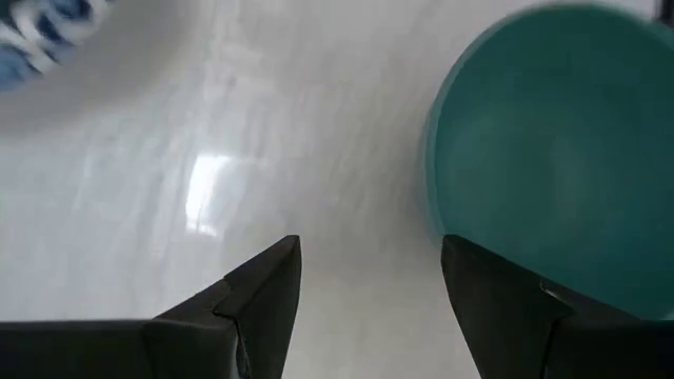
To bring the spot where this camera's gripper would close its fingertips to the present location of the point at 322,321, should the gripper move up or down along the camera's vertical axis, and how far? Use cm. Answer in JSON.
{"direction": "down", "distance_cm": 5.1}

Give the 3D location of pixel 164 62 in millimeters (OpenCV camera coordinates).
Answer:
(-94, -69, 181)

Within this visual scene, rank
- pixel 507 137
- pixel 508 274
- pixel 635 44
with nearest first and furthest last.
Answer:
1. pixel 508 274
2. pixel 635 44
3. pixel 507 137

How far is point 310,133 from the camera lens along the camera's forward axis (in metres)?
0.19

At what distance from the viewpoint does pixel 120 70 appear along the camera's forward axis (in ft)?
0.58

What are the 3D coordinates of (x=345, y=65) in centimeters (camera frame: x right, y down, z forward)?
(0.3, -7.4, 20.0)

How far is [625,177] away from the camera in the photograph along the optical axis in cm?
18.3

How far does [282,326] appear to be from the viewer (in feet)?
0.28

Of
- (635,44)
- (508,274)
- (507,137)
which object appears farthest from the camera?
(507,137)

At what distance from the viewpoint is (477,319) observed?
0.08 meters

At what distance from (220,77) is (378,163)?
0.328 ft

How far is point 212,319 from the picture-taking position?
5.8 centimetres

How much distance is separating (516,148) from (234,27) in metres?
0.18

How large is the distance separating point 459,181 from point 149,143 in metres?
0.17

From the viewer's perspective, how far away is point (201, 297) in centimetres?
6.6

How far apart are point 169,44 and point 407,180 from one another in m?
0.15

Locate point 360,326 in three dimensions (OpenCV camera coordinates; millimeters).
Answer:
(11, 75, 189)

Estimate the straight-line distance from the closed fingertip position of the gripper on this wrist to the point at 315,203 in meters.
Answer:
0.09

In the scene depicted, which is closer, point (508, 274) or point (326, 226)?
point (508, 274)

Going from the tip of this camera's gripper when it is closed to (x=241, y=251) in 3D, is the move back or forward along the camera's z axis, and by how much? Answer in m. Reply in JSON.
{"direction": "forward", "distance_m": 0.070}

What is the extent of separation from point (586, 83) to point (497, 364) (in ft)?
0.56

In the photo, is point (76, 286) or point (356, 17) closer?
point (76, 286)

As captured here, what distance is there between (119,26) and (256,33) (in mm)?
71

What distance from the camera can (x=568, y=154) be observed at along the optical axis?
0.20 m

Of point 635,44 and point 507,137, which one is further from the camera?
point 507,137

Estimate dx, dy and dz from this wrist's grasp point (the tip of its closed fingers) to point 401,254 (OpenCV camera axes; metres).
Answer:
(0.025, 0.017, 0.088)

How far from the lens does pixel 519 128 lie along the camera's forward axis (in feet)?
0.65
